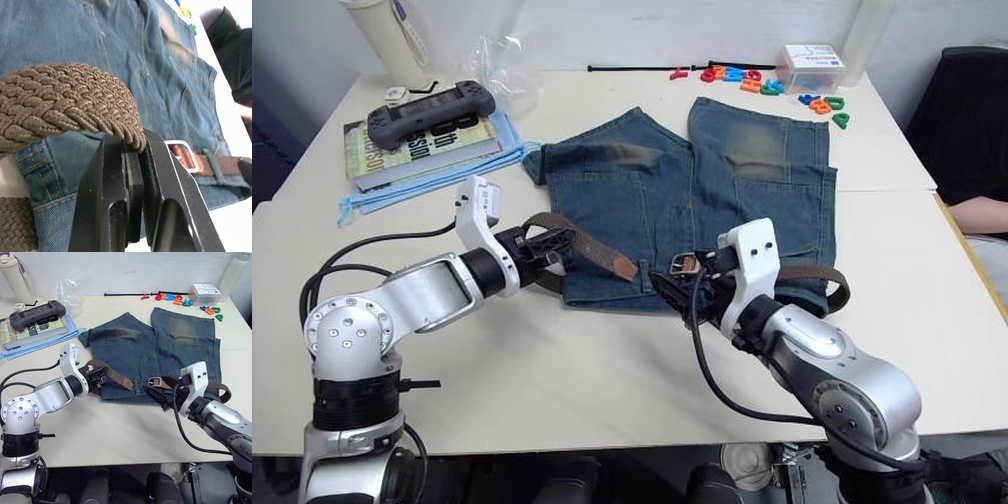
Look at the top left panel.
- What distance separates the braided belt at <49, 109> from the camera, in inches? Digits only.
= 2.2
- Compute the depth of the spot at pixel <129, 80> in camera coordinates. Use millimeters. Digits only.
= 241
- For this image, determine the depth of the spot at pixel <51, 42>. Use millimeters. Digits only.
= 186
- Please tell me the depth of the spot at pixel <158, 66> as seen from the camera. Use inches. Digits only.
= 11.2
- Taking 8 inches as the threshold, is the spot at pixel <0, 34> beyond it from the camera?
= no
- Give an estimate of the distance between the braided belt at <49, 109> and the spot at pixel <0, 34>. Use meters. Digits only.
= 0.142
